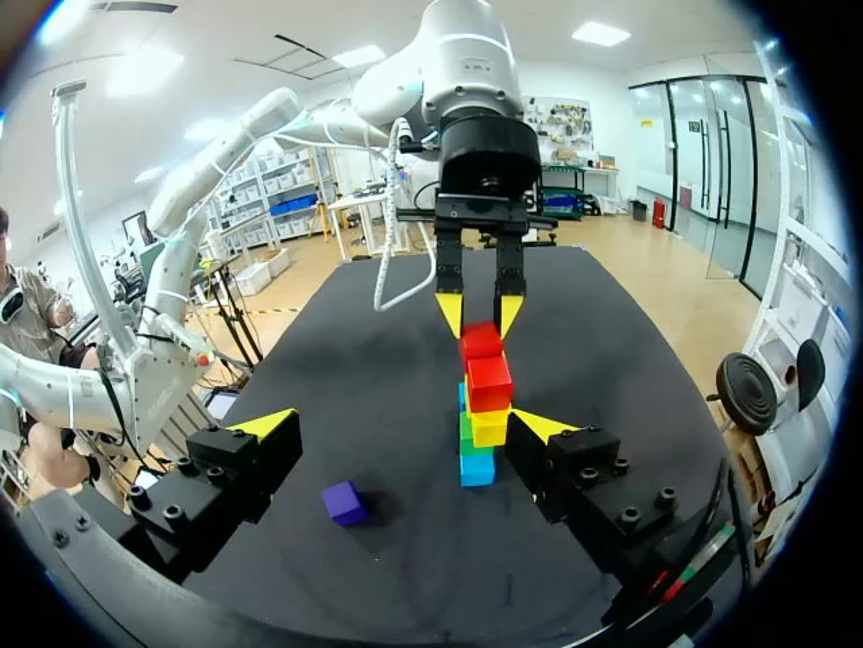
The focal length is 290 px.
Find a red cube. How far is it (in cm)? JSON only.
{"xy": [490, 384], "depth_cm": 18.9}
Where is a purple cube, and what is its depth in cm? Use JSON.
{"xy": [345, 509], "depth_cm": 19.6}
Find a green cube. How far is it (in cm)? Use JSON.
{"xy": [465, 431], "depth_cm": 22.3}
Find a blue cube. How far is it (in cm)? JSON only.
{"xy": [478, 469], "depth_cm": 21.7}
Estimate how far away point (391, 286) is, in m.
0.605
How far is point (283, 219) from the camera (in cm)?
443.1
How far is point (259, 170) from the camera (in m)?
3.959
